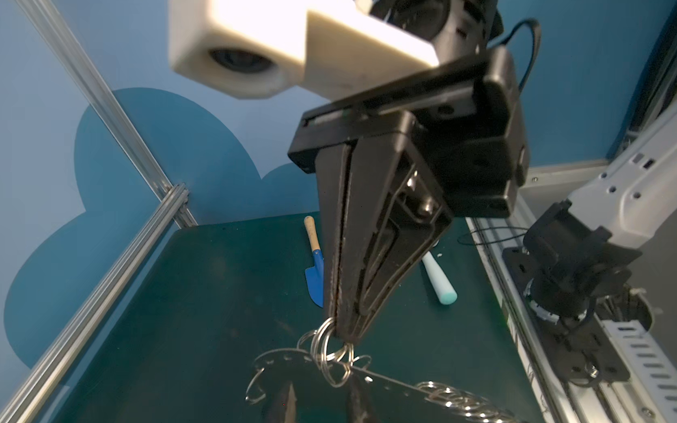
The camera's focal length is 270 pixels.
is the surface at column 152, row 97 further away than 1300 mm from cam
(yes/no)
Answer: No.
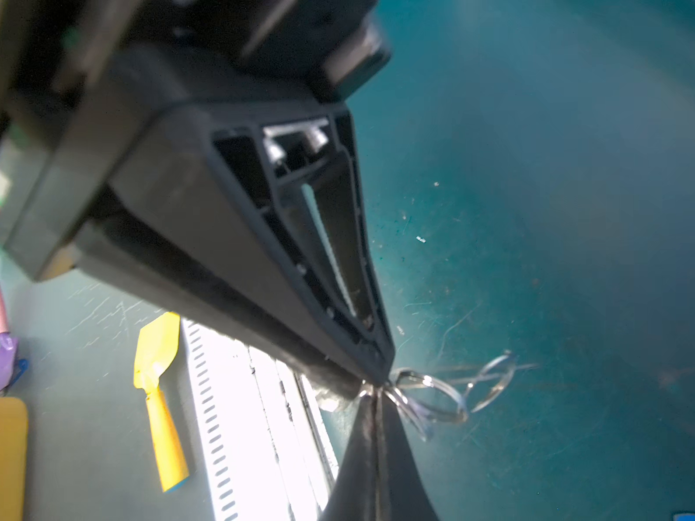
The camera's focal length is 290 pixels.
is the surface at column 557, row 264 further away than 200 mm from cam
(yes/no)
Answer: Yes.
